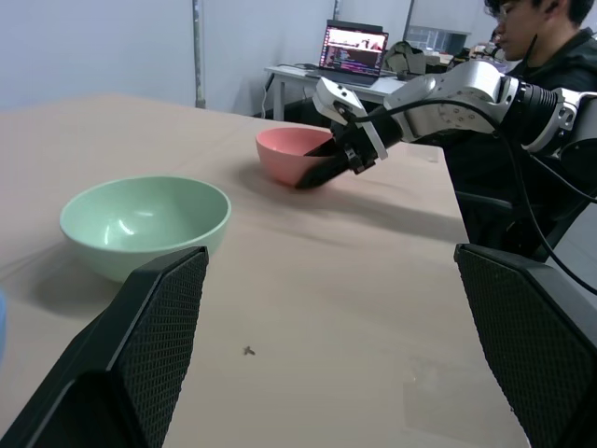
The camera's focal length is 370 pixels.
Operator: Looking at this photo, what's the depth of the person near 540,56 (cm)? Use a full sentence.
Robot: From the viewpoint of this photo, the person near 540,56 is 89.3 cm away.
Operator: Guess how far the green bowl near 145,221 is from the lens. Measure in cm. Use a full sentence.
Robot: From the viewpoint of this photo, the green bowl near 145,221 is 35.5 cm away.
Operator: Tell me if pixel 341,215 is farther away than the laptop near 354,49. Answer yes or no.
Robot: no
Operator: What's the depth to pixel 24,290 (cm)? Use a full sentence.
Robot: Seen from the camera, pixel 24,290 lies at a depth of 28.3 cm.
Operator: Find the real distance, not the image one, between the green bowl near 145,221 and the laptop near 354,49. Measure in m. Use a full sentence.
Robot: Measured in 3D, the distance from the green bowl near 145,221 to the laptop near 354,49 is 1.471 m.
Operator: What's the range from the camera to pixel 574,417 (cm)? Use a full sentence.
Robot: In camera coordinates, pixel 574,417 has a depth of 6.1 cm.
